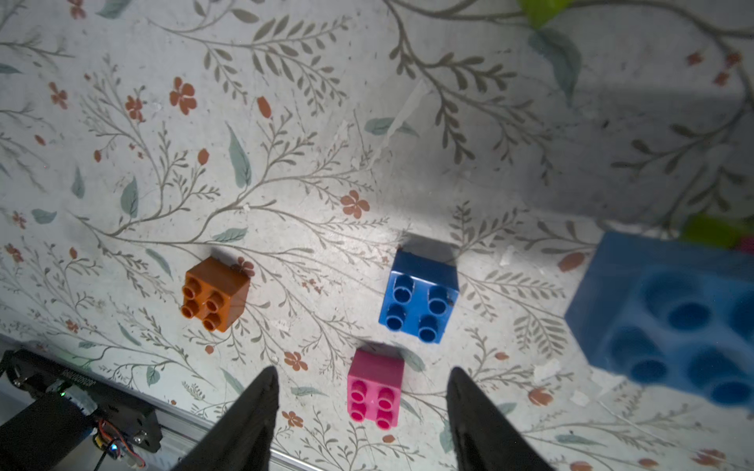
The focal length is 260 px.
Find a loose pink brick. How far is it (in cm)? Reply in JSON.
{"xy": [375, 387], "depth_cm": 15.1}
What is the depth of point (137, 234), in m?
0.185
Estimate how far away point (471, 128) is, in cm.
10.9
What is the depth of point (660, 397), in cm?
13.0
